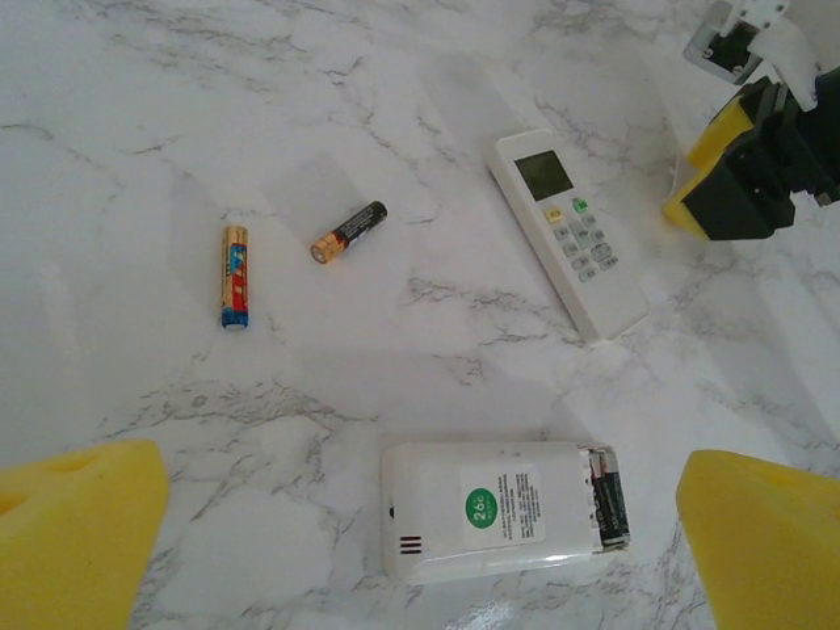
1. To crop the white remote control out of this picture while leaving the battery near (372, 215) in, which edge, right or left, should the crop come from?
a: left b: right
b: right
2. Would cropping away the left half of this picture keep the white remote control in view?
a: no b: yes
b: yes
